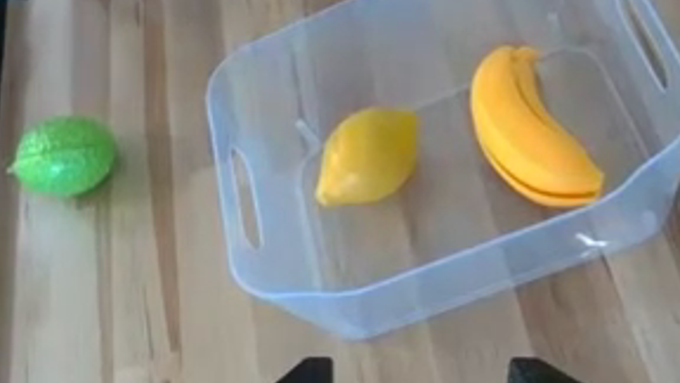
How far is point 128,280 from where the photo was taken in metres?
0.432

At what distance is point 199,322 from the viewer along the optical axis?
401 mm

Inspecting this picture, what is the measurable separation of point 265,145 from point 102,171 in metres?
0.112

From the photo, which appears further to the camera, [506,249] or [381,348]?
[381,348]

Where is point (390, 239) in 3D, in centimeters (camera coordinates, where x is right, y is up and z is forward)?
(2.6, -2.5, 38.5)

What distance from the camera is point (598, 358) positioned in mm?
317

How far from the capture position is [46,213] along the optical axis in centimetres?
48.5

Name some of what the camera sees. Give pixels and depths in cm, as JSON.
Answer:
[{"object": "banana", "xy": [530, 126], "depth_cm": 34.3}, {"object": "yellow lemon", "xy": [367, 157], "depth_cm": 37.9}]

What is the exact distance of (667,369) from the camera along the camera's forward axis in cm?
30.4

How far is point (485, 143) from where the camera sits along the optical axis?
1.164 ft

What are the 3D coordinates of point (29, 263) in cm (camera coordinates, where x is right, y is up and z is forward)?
(-18.9, -4.5, 46.8)

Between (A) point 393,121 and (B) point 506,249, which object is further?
(A) point 393,121

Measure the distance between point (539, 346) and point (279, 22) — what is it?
272mm

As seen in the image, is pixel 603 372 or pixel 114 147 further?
pixel 114 147

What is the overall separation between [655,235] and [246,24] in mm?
292

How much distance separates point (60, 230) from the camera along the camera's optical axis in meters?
0.473

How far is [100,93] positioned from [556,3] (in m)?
0.301

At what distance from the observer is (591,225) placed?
0.310 meters
